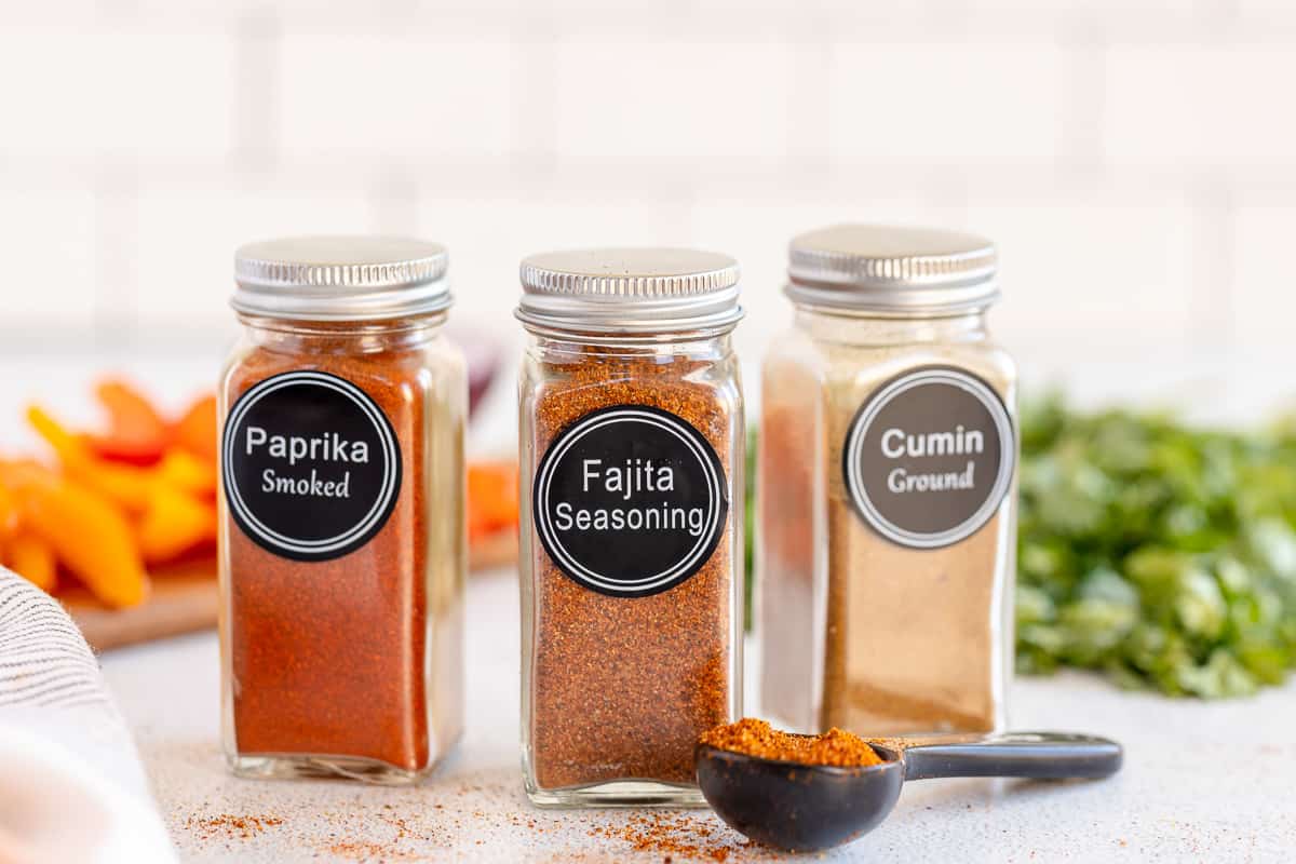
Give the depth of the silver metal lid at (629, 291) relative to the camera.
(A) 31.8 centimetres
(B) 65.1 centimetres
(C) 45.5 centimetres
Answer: C
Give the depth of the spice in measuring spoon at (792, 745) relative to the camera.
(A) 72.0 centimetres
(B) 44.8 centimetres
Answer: B
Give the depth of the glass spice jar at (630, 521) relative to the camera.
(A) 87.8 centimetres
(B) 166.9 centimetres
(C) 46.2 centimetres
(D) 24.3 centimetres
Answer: C
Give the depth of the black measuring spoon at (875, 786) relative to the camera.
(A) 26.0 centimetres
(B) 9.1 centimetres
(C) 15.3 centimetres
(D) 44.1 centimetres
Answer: D
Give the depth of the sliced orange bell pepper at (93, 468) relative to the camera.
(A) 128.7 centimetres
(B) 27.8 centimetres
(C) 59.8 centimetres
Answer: C
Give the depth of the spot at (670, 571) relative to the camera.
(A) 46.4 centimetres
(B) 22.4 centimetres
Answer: A
